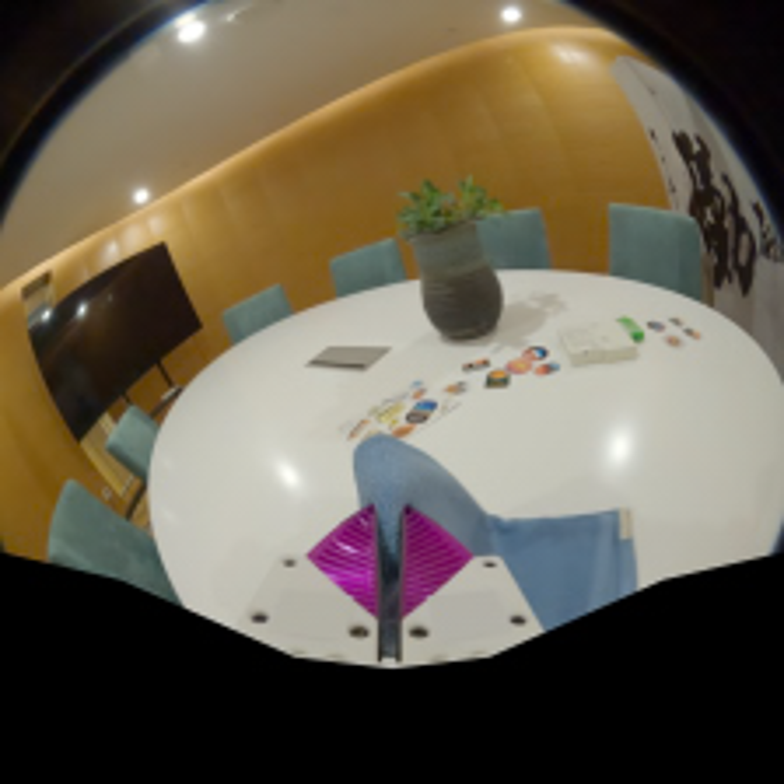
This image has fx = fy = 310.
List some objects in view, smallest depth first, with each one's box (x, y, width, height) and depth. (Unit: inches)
- green object: [616, 315, 28, 28]; 19.0 in
- green object: [399, 175, 105, 63]; 21.3 in
- colorful sticker: [486, 371, 25, 17]; 22.0 in
- colorful sticker: [508, 357, 24, 17]; 22.5 in
- green potted plant: [399, 175, 105, 165]; 25.3 in
- gray vase: [410, 220, 94, 120]; 25.6 in
- gray notebook: [308, 346, 80, 22]; 37.4 in
- teal chair: [476, 210, 77, 60]; 52.6 in
- teal chair: [329, 238, 77, 60]; 69.4 in
- teal chair: [224, 284, 70, 59]; 76.3 in

